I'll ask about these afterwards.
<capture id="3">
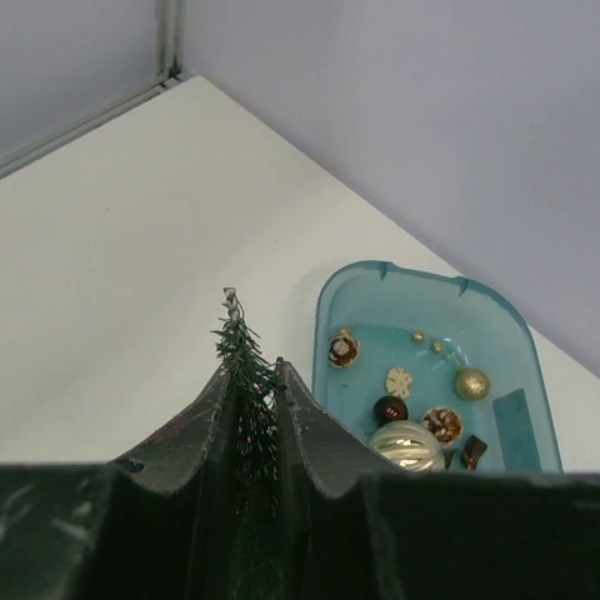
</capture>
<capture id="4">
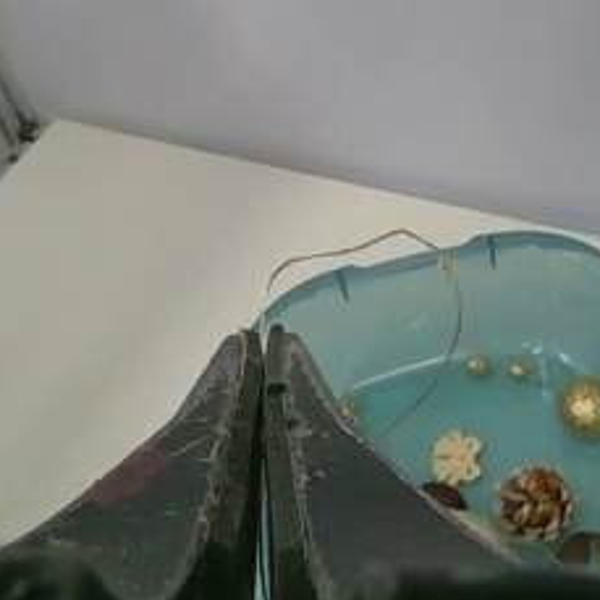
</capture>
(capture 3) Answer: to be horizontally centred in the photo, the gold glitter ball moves left.
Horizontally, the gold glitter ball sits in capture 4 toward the right.
